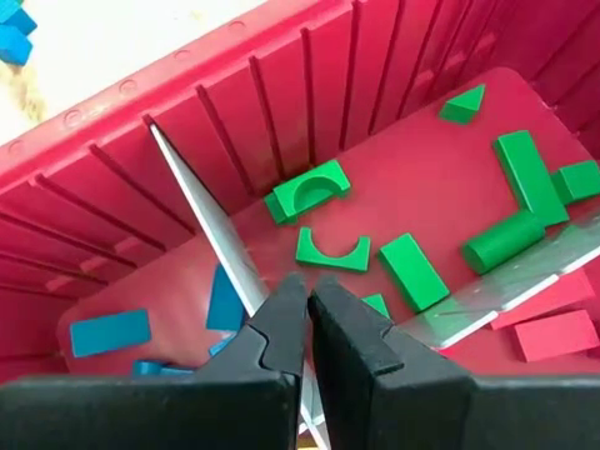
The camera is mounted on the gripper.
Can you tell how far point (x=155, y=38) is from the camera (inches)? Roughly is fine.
The camera is 18 in from point (x=155, y=38).

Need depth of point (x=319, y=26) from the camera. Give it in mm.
Roughly 216 mm.

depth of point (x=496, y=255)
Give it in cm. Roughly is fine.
35 cm or so.

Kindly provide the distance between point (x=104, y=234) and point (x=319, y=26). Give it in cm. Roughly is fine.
I get 20 cm.

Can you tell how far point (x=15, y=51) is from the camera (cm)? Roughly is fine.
Depth: 43 cm.

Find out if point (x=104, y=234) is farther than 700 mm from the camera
Nope.

